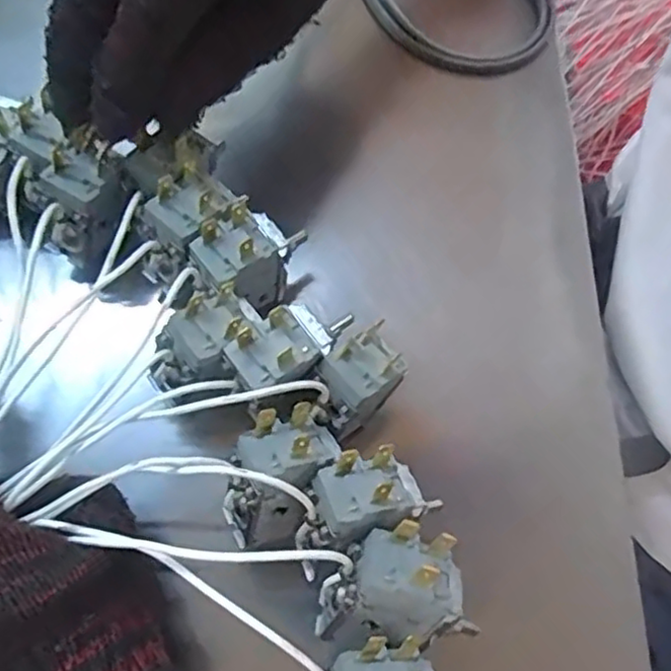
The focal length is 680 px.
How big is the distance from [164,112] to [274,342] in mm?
99

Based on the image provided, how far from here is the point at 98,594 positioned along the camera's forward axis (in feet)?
0.714

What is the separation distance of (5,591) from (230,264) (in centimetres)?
13.7

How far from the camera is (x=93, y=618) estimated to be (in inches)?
8.48

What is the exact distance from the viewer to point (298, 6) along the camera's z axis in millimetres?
290

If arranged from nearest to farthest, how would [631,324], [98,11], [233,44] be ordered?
1. [98,11]
2. [233,44]
3. [631,324]

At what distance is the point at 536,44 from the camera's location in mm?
384

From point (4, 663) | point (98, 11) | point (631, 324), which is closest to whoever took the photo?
point (4, 663)

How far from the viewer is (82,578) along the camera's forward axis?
21.2 centimetres

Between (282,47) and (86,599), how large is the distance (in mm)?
234

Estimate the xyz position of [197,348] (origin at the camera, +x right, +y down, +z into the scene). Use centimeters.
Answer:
(-5.1, 0.5, 25.1)

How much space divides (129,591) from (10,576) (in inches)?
1.51

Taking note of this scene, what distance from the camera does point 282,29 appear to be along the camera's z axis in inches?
11.51

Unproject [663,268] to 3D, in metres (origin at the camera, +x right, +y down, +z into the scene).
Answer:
(0.167, -0.034, 0.343)

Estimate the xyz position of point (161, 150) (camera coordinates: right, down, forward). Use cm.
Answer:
(-7.0, -7.5, 28.2)

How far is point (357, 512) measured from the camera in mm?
222

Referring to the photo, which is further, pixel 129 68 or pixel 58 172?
pixel 58 172

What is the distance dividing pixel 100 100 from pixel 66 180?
0.040 meters

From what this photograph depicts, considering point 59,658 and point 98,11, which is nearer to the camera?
point 59,658

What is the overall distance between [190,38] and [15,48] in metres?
0.385

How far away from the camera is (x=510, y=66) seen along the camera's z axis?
1.264ft

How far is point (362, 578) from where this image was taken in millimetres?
215
